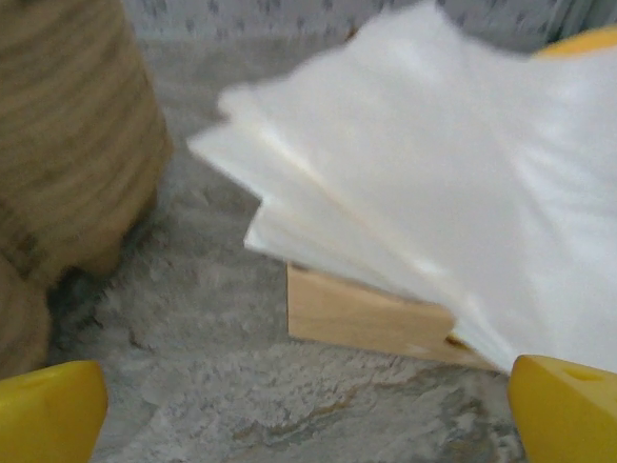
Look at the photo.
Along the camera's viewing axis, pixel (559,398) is 0.078 m out.
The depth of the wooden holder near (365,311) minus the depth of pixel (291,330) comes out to -0.031 m.
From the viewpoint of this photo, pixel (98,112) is 0.152 m away.
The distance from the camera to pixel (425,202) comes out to 0.177 m.
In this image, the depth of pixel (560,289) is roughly 0.159 m.
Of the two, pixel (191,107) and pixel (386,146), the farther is pixel (191,107).
